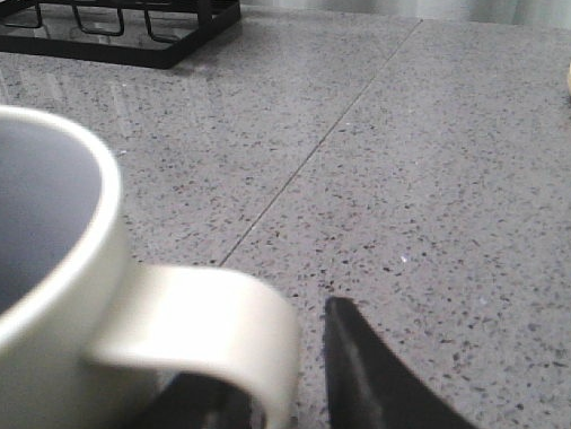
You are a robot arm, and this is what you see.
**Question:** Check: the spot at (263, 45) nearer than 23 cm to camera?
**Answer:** no

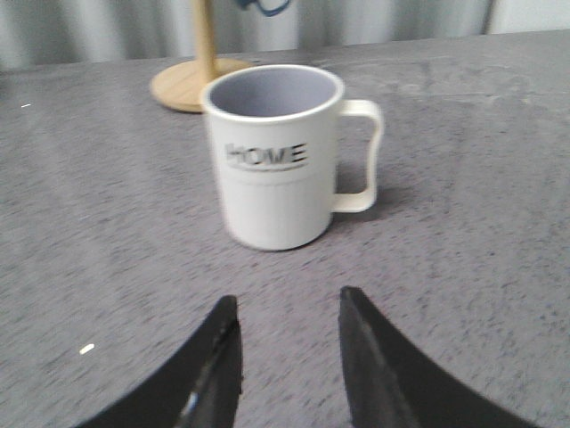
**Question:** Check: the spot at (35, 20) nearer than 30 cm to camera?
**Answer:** no

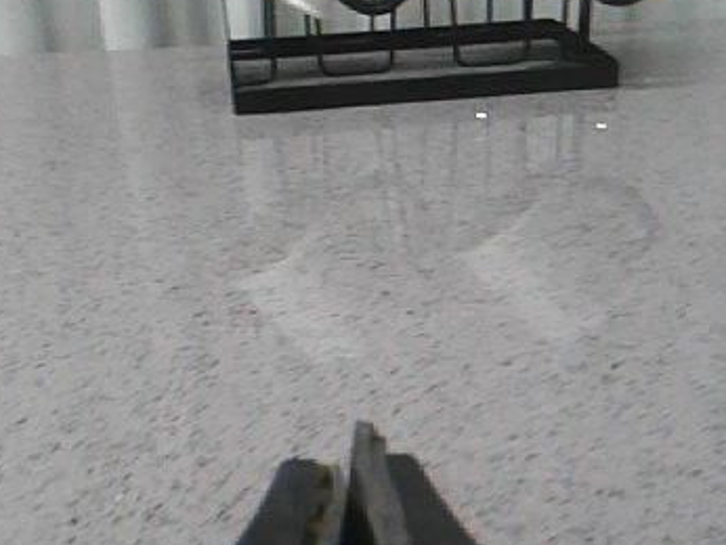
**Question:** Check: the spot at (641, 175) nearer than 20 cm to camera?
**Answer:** no

